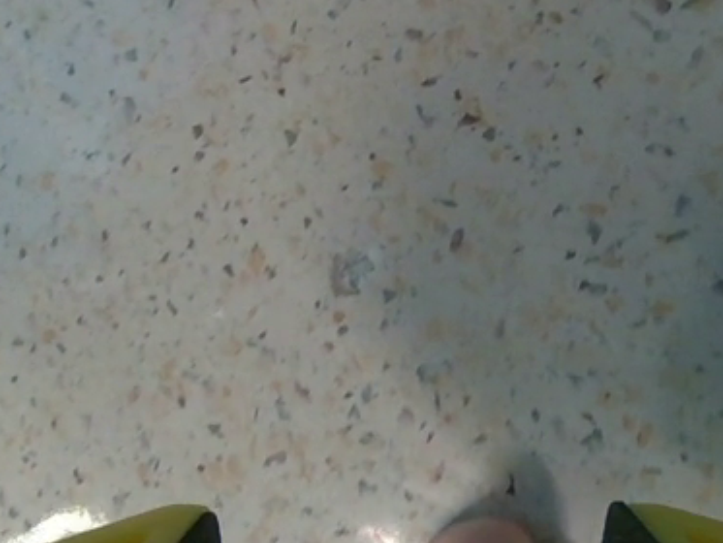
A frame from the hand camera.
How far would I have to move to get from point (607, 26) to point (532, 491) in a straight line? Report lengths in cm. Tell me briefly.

Roughly 7.1cm in a straight line.

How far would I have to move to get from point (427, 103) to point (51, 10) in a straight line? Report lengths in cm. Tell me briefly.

Roughly 8.5cm in a straight line.

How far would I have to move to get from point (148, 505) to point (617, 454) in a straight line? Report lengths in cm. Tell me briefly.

Roughly 9.1cm in a straight line.

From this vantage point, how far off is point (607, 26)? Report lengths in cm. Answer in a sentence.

It's about 10.7cm away.

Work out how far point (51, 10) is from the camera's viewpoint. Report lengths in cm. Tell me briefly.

About 15.5cm from the camera.

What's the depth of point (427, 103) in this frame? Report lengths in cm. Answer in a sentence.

Point (427, 103) sits about 12.0cm away.

